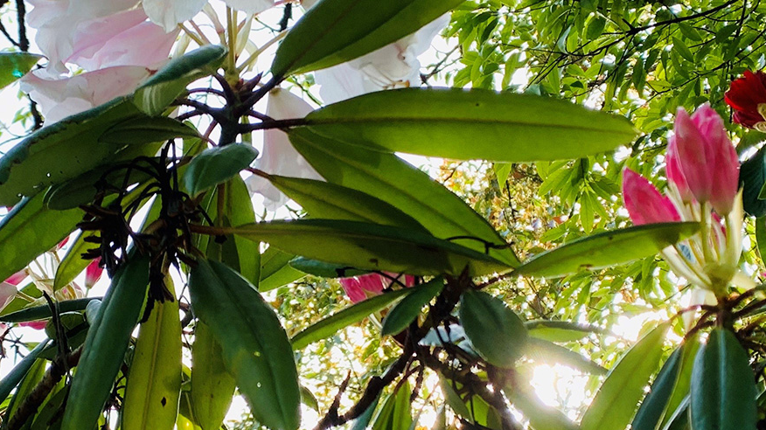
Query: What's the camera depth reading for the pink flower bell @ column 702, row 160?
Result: 46.0 cm
